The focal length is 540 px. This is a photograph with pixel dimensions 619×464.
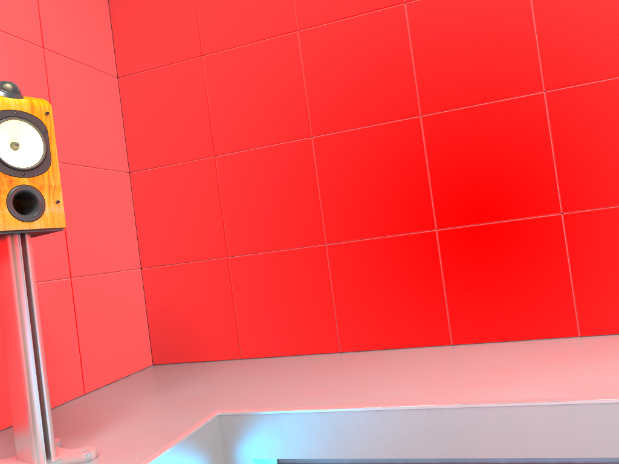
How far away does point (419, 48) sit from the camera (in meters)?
2.32

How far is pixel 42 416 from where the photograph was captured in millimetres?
1453

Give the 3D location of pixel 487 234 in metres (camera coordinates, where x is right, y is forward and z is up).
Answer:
(0.75, 2.25, -0.01)

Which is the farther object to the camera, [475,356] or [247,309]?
[247,309]

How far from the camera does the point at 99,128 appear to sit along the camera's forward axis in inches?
102

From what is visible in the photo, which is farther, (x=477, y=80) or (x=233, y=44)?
(x=233, y=44)

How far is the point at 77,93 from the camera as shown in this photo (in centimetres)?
248

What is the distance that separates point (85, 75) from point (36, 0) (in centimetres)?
36

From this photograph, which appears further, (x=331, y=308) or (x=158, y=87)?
(x=158, y=87)

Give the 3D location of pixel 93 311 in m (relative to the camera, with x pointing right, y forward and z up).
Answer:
(-0.96, 2.39, -0.35)

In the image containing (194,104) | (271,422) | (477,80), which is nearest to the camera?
(271,422)

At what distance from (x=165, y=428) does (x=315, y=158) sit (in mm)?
1335

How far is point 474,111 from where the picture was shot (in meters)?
2.26

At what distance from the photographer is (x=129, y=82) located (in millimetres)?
2770

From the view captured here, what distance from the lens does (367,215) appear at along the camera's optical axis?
240 cm

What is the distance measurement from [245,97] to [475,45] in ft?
3.50

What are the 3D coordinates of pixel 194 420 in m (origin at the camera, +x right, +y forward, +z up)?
(-0.37, 1.71, -0.60)

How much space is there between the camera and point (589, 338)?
83.2 inches

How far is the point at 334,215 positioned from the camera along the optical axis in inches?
96.3

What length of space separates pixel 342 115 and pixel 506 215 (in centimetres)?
84

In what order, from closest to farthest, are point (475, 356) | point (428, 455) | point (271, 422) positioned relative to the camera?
point (428, 455) < point (271, 422) < point (475, 356)

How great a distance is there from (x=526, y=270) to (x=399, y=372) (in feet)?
2.32

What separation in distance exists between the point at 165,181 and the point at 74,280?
680 mm
